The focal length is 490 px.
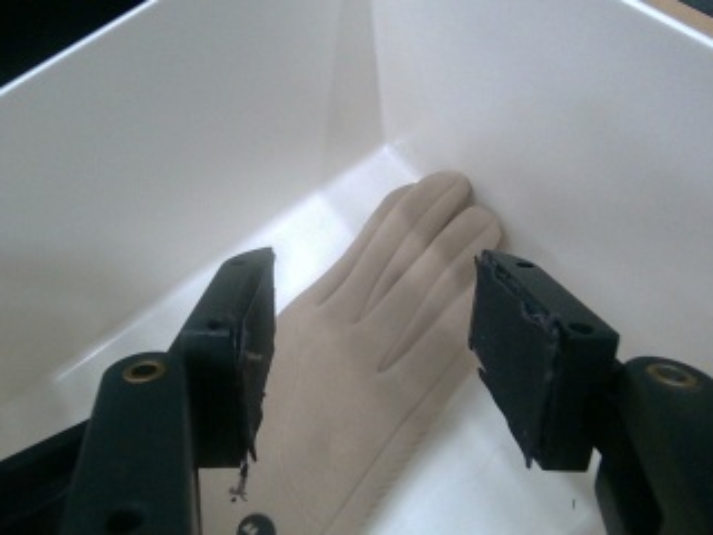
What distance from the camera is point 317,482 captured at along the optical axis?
0.191m

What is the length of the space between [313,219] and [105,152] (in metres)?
0.118

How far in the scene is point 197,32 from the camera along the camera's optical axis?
16.8 centimetres

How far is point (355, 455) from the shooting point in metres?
0.193

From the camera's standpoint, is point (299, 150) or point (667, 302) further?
point (299, 150)

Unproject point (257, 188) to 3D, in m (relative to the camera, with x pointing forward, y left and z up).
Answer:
(0.243, 0.051, 0.040)

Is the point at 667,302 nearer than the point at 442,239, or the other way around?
the point at 667,302

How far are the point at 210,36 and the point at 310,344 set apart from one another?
0.126 meters

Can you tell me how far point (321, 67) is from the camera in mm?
216

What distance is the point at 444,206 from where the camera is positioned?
22.4cm

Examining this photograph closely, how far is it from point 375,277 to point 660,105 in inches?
4.70

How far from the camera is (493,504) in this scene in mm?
203

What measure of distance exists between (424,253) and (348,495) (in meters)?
0.105

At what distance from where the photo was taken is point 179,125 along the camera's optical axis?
0.189 metres

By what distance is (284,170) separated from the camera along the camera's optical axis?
0.247 meters

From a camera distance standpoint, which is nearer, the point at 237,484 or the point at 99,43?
the point at 99,43

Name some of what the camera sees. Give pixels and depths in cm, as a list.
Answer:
- beige glove [379,324]: 20.3 cm

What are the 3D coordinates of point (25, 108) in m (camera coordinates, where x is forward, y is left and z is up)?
(0.149, 0.107, 0.052)
